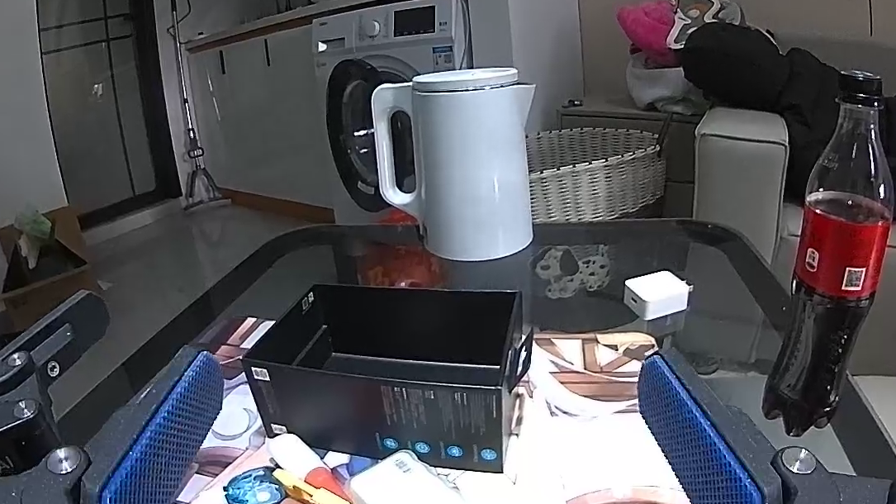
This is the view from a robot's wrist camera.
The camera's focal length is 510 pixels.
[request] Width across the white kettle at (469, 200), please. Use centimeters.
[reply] Approximately 19.5 centimeters.
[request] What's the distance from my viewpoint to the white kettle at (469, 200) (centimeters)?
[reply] Maybe 60.1 centimeters.
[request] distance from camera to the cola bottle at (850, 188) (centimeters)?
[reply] Maybe 21.1 centimeters.
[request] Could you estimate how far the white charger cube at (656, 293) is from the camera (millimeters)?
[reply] Around 446 millimeters.
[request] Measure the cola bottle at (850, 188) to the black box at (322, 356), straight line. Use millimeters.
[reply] Around 413 millimeters, point to point.
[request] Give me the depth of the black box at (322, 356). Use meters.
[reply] That's 0.420 meters.
